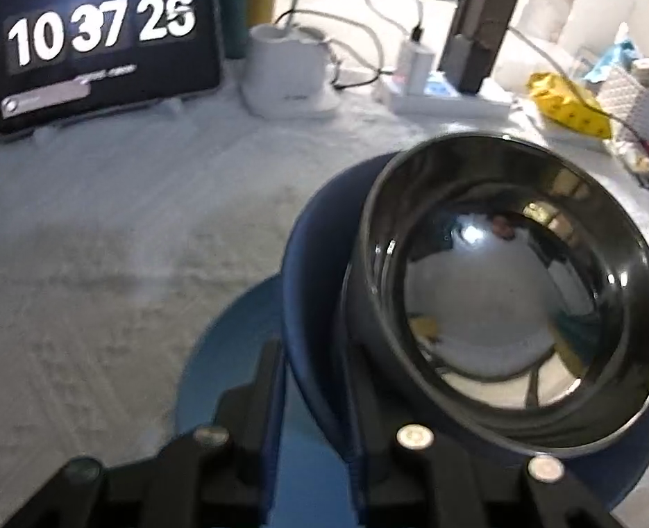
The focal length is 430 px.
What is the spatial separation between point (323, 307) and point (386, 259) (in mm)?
33

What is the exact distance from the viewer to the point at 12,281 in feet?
0.78

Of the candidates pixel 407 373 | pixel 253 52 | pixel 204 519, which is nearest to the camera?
pixel 204 519

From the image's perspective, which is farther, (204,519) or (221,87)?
(221,87)

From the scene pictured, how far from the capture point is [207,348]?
213 millimetres

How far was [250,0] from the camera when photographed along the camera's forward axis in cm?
40.5

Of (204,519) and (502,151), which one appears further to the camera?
(502,151)

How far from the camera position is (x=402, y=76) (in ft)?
1.46

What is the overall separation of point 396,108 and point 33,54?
15.40 inches

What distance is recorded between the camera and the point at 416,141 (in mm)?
433

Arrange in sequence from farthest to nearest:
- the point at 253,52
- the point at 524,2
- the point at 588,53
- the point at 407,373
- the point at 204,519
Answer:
1. the point at 588,53
2. the point at 524,2
3. the point at 253,52
4. the point at 407,373
5. the point at 204,519

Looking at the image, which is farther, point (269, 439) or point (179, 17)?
point (179, 17)

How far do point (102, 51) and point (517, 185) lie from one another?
0.37m

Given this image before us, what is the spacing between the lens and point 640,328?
0.406 ft

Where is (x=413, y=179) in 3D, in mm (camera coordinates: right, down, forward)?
(34, -32, 158)

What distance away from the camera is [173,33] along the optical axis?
357 millimetres

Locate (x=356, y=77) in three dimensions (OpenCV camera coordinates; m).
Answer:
(0.041, -0.230, 0.492)

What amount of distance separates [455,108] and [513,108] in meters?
0.13

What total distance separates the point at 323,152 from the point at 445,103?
0.19m

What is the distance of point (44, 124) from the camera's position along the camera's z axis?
0.32 meters

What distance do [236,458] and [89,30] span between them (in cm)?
40.5

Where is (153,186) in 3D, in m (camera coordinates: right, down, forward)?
(-0.137, -0.062, 0.318)

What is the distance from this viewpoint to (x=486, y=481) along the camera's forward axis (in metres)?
0.07
